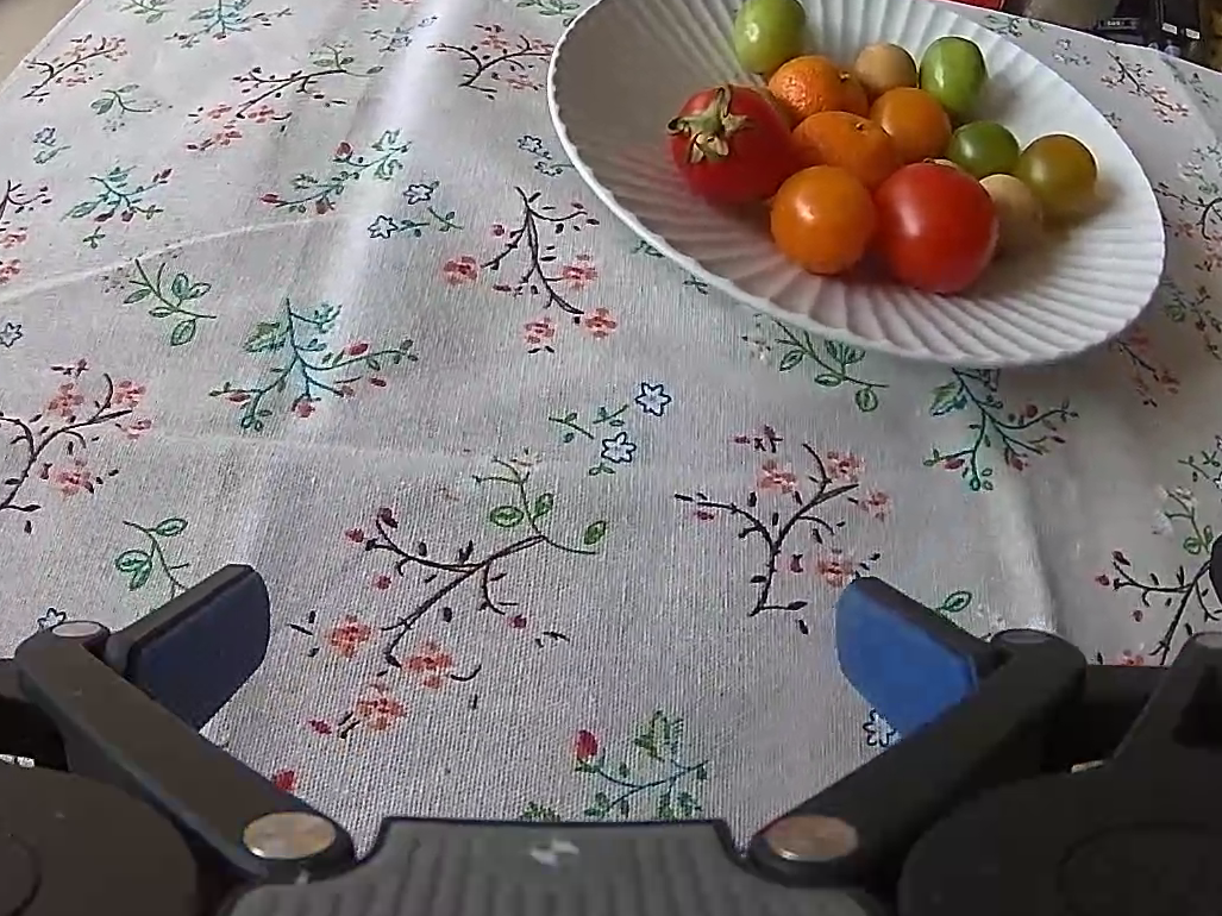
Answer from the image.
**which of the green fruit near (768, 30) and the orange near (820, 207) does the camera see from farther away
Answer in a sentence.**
The green fruit is the farther one.

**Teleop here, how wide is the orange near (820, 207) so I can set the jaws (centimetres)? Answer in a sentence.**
That'd be about 2.9 centimeters.

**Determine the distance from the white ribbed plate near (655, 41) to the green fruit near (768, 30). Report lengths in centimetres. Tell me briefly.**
Somewhere around 4.0 centimeters.

